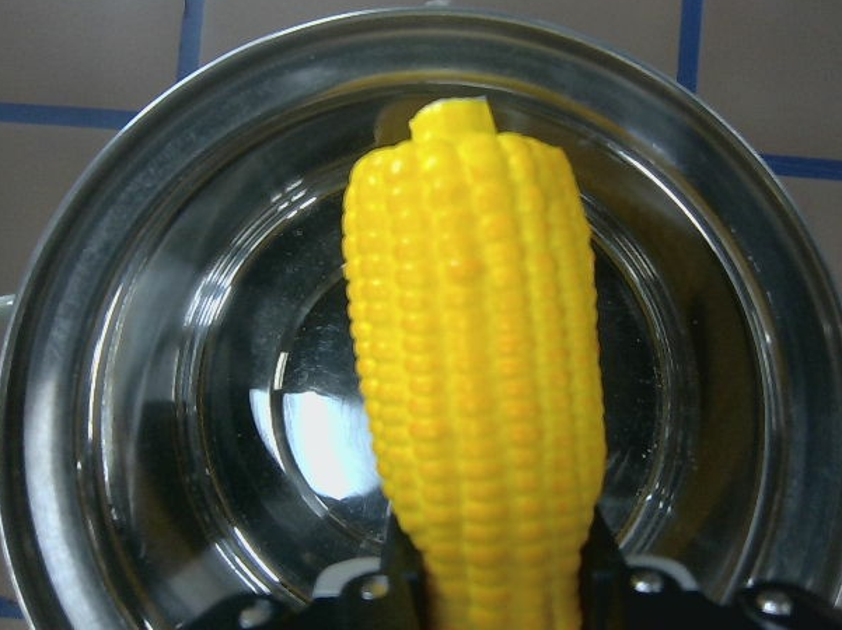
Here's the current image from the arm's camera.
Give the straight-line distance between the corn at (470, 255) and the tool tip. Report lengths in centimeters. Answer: 7.3 cm
